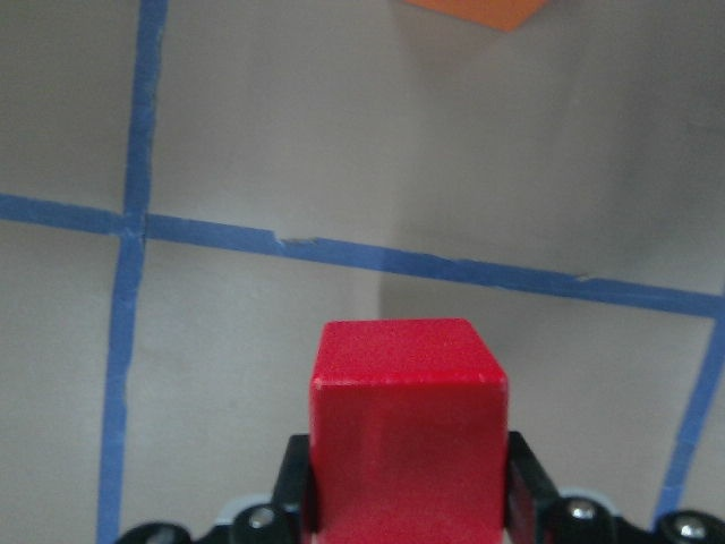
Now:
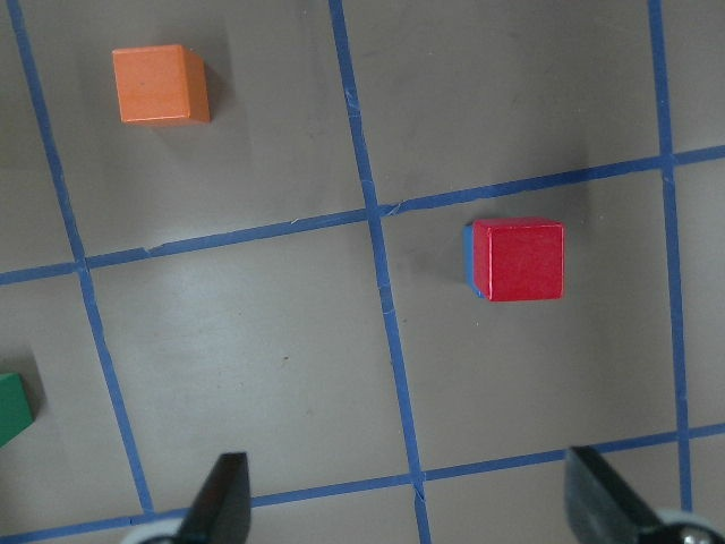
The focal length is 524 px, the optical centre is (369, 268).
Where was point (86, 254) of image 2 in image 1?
[151, 209]
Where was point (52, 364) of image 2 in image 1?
[3, 397]
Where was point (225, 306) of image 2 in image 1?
hidden
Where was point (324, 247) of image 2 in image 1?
[618, 343]
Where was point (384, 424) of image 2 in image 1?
out of view
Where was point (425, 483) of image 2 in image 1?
out of view
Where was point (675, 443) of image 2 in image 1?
out of view
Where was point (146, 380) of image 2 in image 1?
[183, 479]
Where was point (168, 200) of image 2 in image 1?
[361, 155]
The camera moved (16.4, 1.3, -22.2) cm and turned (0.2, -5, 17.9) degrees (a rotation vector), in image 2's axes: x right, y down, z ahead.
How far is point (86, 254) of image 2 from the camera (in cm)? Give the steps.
Match in image 1: (151, 209)
Lens distortion: small
With the camera's turn undone = (151, 209) rotated by (-0.2, 5, -17.9) degrees = (195, 273)
Shift in x = 195 − 86 = 109 px
Pixels from centre = 195 − 369 = -174 px
Depth = (focal length × move right − pixels from centre × move ahead) ÷ shift = (524 × 16.4 − (-174) × (-22.2)) ÷ 109 = (8593.6 − 3862.8) ÷ 109 = 4730.8 ÷ 109 = 43.4 cm
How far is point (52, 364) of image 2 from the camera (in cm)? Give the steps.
Match in image 1: (3, 397)
Lens distortion: small
With the camera's turn undone = (3, 397) rotated by (-0.2, 5, -17.9) degrees = (120, 487)
Shift in y = 487 − 364 = 123 px
Pixels from centre = 487 − 268 = 219 px
Depth = (focal length × move down − pixels from centre × move ahead) ÷ shift = (524 × 1.3 − 219 × (-22.2)) ÷ 123 = (681.2 − (-4861.8)) ÷ 123 = 5543 ÷ 123 = 45.1 cm
